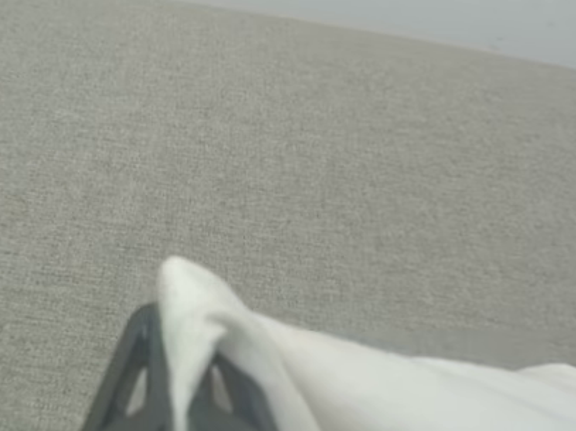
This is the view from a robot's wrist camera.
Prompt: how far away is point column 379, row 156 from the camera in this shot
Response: 32.2 centimetres.

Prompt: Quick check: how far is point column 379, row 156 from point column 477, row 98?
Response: 10.6 centimetres.

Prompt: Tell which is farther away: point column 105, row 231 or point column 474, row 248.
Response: Point column 474, row 248.

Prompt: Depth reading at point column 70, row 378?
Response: 19.4 centimetres.

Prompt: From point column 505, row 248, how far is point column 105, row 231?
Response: 15.7 centimetres.

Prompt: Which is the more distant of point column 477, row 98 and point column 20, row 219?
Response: Point column 477, row 98.

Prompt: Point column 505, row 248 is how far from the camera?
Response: 28.5 centimetres.

